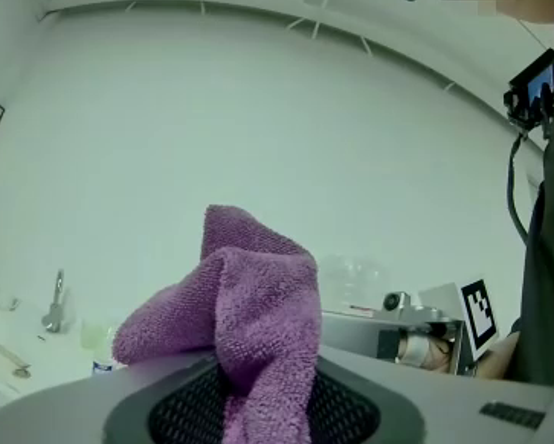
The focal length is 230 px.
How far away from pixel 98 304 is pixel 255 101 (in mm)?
1169

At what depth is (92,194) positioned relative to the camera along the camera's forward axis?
835 mm

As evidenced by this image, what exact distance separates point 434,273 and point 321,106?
1.05 meters

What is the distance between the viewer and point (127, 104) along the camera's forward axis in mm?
960

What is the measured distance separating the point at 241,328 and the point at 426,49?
6.123ft

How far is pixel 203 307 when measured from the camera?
0.255ft

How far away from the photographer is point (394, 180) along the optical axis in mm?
1121

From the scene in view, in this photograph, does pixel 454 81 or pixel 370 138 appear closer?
pixel 370 138

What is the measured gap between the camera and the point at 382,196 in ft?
3.56

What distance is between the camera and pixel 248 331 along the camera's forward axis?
0.226 feet

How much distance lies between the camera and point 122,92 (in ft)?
3.19

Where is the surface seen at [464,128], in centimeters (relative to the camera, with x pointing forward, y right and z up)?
(136.0, 134.8, 67.6)

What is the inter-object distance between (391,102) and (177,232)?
139.0cm

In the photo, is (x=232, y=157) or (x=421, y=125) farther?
(x=421, y=125)

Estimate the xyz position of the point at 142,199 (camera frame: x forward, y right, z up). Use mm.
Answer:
(876, -562, 102)

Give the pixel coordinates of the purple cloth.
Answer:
(251, 296)

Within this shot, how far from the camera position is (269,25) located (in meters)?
1.25

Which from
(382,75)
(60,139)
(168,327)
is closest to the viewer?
(168,327)
